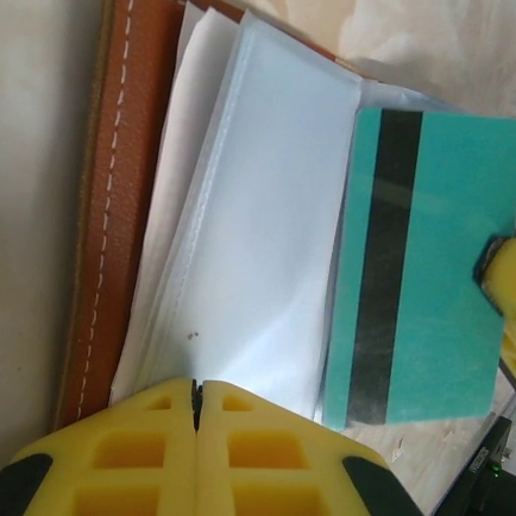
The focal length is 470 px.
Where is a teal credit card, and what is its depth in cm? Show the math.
Pixel: (434, 177)
Opposite edges: (406, 421), (442, 114)
Apparent span = sqrt((442 - 406)^2 + (421 - 114)^2) = 309 px
Actual span: about 8.5 cm
Distance = focal length * actual span / apparent span = 470 * 8.5 / 309 = 12.9 cm
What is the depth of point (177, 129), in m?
0.076
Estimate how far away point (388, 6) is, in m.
0.123
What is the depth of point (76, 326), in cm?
7.4
